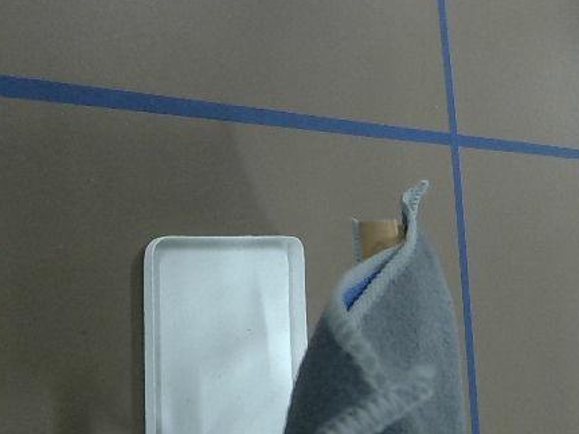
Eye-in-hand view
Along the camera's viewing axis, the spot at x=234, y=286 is 14.1 inches out.
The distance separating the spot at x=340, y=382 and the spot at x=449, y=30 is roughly 16.6 inches.
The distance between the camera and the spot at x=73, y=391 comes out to 11.5 inches.
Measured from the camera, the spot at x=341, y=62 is 17.2 inches away.
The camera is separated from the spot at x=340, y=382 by 7.1 inches.
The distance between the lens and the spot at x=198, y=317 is 13.4 inches.
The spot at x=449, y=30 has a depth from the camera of 20.9 inches.
